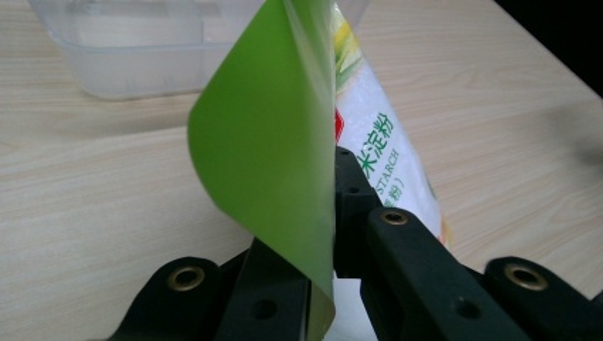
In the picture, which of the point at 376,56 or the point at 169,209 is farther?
the point at 376,56

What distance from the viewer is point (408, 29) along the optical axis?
0.424m

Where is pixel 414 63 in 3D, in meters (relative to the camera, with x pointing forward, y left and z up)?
(0.379, -0.139, 0.133)

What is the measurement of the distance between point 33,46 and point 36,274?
0.175 metres

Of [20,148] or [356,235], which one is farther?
[20,148]

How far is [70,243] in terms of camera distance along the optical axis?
0.166 m

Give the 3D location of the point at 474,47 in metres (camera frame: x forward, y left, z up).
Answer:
(0.459, -0.259, 0.185)

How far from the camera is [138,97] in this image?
0.226 metres

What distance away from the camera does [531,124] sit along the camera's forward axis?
38.8cm

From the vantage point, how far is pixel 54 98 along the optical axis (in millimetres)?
209

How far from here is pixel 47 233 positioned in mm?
166

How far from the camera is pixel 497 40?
0.502 meters

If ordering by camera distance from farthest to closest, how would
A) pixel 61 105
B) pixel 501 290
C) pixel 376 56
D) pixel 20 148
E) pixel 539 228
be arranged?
pixel 376 56 > pixel 539 228 > pixel 61 105 > pixel 20 148 > pixel 501 290

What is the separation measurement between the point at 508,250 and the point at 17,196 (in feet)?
1.147

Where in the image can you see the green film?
[273, 155]

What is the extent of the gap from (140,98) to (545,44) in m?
0.732

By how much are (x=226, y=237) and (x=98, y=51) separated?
133 mm

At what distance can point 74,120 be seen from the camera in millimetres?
205
